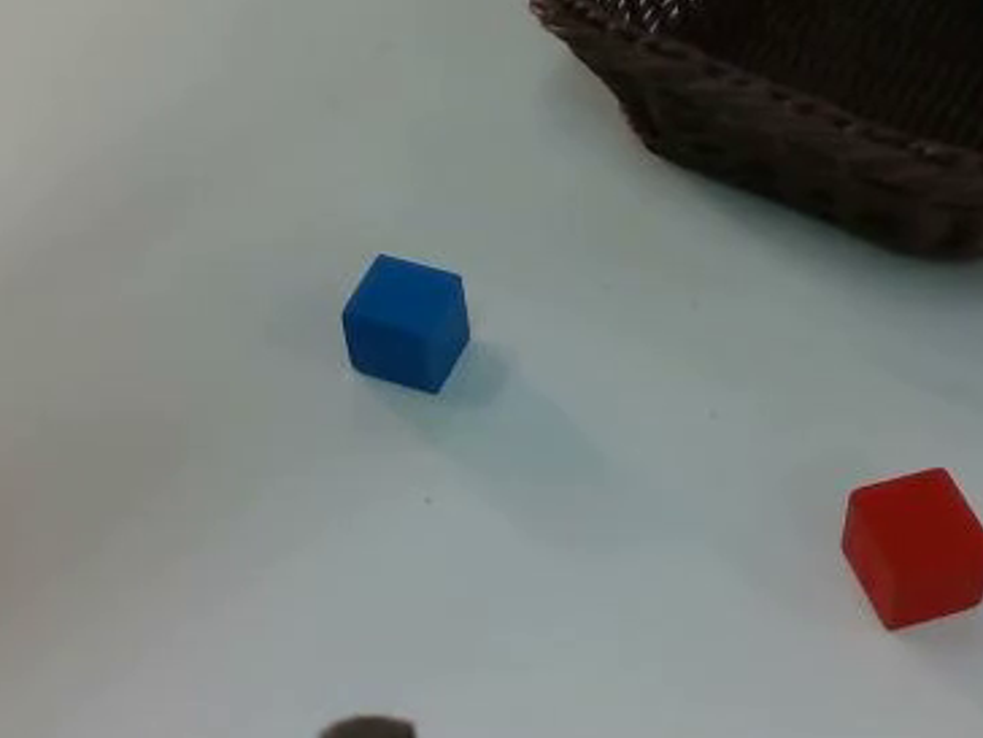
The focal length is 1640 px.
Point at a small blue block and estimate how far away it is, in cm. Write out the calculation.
Position in the image: (403, 325)
Endpoints: (392, 382), (421, 264)
Apparent size = √((421 − 392)² + (382 − 264)²) = 122 px
Physical size ≈ 3.8 cm
Distance from the camera = focal length × physical size ÷ apparent size = 1640 × 3.8 ÷ 122 = 51.1 cm
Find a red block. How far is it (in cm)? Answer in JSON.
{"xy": [919, 544], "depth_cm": 44.0}
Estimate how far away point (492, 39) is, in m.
0.629
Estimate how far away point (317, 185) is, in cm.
58.1
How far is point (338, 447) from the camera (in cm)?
50.4
